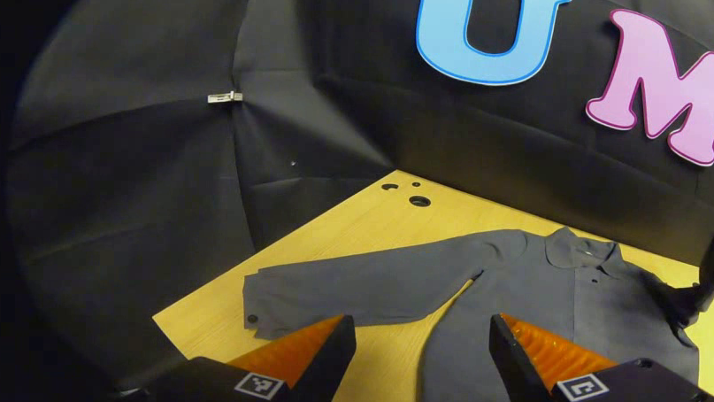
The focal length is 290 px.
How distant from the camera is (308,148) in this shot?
0.81 meters

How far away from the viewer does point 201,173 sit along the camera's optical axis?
0.70 m

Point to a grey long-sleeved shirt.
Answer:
(515, 312)

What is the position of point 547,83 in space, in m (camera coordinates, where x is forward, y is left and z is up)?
(0.430, -0.368, 0.275)

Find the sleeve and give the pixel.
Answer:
[705,275]

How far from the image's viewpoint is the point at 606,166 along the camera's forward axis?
17.22 inches

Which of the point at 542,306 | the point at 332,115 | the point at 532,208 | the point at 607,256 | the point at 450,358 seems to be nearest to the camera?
the point at 450,358

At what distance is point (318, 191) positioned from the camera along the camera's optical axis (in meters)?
0.87

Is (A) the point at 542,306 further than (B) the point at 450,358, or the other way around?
(A) the point at 542,306

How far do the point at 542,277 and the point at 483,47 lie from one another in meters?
0.54

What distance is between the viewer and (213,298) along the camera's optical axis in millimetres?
376

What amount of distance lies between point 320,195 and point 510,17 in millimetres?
744

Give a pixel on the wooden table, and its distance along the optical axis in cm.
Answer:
[354, 223], 57.6 cm

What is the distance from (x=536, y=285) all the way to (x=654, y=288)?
1.085 feet

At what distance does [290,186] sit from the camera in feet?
2.76

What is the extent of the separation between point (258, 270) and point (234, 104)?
53.3cm

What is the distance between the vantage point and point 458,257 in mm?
476

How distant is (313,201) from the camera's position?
2.878 ft

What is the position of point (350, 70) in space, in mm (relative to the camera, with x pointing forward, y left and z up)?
(691, 34, 394)
